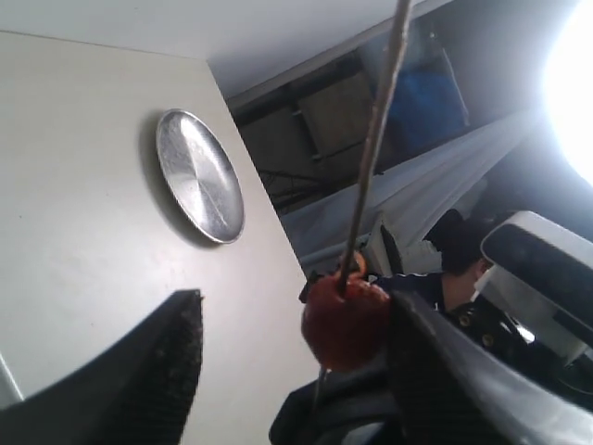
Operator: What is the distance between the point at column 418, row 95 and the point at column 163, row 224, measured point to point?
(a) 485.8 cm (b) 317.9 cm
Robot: b
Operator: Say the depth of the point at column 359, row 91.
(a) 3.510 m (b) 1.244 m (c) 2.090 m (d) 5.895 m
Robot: a
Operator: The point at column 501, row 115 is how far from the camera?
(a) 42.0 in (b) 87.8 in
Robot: b
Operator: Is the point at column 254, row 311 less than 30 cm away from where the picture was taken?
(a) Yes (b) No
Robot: b
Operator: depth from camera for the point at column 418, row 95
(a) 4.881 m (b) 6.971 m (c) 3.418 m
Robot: c
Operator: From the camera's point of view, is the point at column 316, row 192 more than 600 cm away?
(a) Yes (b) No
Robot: b
